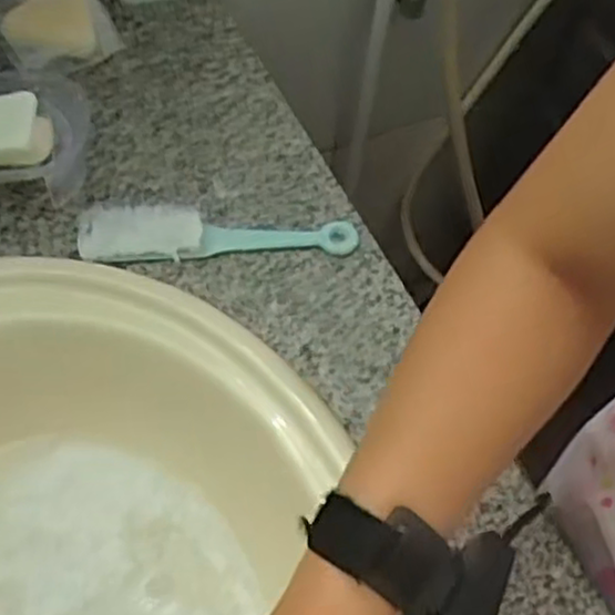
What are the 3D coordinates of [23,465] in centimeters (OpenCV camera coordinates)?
(-20.9, 11.7, 58.5)

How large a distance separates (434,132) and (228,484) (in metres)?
0.76

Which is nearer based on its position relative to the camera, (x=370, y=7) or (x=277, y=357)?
(x=277, y=357)

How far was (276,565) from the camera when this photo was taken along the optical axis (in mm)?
554

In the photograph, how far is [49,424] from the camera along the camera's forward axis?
59.2 centimetres

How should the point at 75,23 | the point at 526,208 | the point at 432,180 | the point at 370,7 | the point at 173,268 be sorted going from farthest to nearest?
1. the point at 432,180
2. the point at 370,7
3. the point at 75,23
4. the point at 173,268
5. the point at 526,208

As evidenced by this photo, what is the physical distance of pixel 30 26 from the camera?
0.65 metres

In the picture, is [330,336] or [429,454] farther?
[330,336]

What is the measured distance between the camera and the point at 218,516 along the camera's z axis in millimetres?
584

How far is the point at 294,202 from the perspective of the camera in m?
0.64

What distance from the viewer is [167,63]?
0.69m

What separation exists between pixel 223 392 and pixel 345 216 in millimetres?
174

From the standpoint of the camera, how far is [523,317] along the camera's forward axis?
0.35 m

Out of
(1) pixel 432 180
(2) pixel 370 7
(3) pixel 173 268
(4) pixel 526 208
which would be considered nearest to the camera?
(4) pixel 526 208

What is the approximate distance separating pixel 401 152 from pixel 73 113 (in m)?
0.65

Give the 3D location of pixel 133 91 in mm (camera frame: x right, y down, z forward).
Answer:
(-145, -180, 676)

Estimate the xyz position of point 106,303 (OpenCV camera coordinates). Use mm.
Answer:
(-141, -3, 567)

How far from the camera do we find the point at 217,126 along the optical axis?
2.172 feet

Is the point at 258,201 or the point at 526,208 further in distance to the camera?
the point at 258,201

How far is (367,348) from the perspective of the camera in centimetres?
57.5

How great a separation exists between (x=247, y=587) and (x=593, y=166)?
385 mm

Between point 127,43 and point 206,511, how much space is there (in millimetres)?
401

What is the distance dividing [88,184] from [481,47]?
64.7 cm
